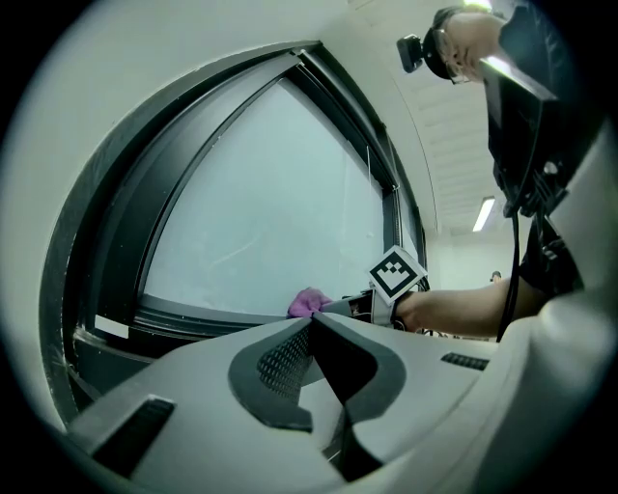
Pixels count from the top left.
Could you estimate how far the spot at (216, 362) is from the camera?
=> 5 centimeters
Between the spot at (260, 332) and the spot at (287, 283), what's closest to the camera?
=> The spot at (260, 332)
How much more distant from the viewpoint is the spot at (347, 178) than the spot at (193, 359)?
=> 48 centimeters
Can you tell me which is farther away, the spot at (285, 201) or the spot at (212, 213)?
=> The spot at (285, 201)
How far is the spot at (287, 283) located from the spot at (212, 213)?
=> 19 centimeters
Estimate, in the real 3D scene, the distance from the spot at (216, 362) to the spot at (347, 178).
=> 60 centimeters
